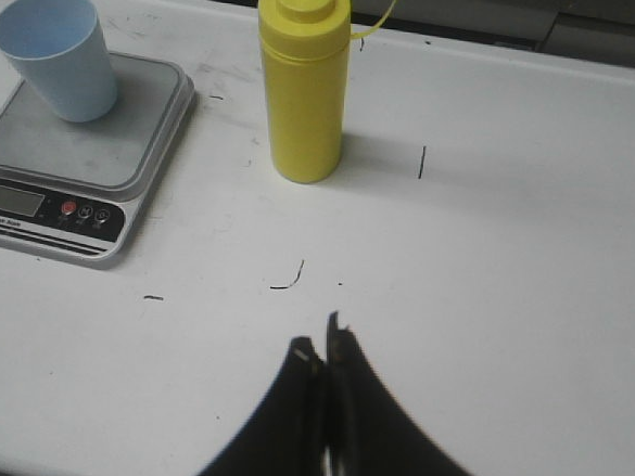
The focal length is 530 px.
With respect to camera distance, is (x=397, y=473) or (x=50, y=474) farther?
(x=50, y=474)

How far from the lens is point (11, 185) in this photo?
17.32 inches

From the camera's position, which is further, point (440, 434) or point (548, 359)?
point (548, 359)

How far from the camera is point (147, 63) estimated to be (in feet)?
1.59

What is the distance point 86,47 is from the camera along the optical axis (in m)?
0.39

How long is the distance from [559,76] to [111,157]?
1.429 ft

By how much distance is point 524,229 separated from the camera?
17.93 inches

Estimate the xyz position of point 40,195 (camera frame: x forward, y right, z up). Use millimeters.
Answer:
(436, -225, 34)

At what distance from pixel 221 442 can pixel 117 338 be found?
11.1 cm

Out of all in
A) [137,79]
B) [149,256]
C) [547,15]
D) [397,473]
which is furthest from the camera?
[547,15]

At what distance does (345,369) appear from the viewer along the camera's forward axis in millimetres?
95

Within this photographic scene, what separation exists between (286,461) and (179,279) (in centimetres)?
37.4

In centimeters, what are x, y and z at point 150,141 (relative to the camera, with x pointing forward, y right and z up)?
(44.5, -13.9, 8.1)

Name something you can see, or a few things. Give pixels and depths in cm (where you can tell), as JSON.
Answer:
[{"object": "cup", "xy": [55, 54]}, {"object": "scale", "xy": [74, 194], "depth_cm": 44.0}, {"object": "bottle", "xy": [304, 85], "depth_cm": 36.2}]

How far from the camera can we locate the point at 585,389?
39.1 cm

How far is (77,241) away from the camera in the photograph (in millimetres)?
420

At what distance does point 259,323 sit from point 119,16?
14.89 inches

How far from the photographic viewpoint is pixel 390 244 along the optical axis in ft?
1.47
